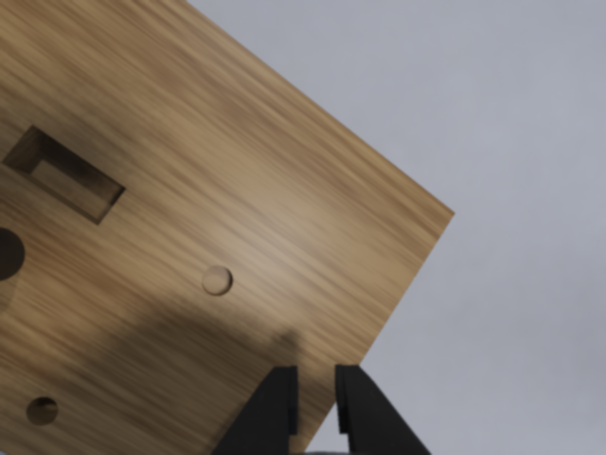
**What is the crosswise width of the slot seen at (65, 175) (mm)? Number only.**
19

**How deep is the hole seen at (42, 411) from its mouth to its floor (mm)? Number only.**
16

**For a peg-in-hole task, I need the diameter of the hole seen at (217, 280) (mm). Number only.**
13

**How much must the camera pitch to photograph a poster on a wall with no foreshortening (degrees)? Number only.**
78

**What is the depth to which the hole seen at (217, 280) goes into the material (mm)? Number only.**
9

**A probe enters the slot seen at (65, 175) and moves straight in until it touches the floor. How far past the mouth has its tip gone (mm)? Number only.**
20

